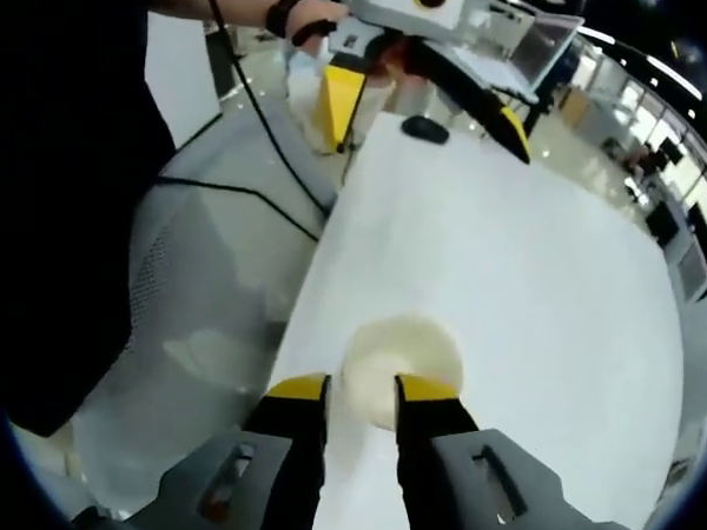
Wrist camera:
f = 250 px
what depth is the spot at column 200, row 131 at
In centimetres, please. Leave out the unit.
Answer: 170
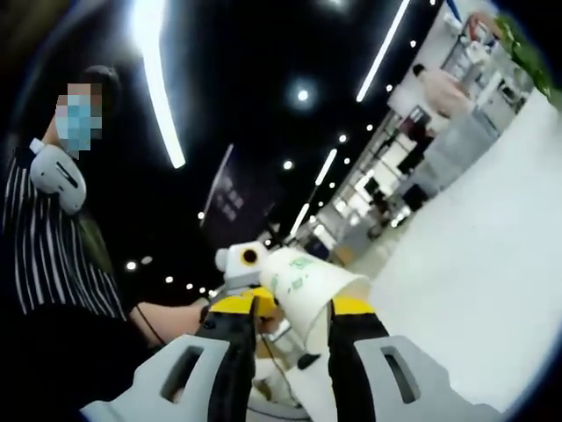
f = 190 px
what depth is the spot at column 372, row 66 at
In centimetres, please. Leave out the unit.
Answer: 233
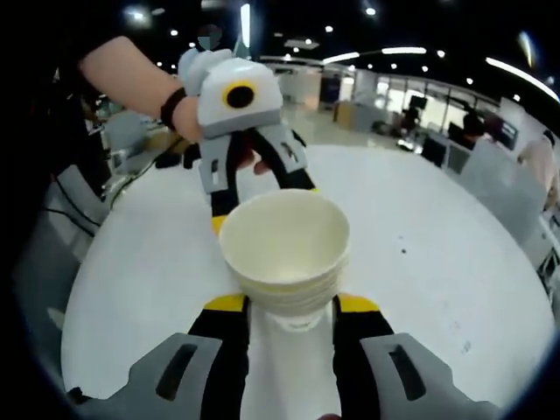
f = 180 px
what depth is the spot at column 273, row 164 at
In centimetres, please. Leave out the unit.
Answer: 17
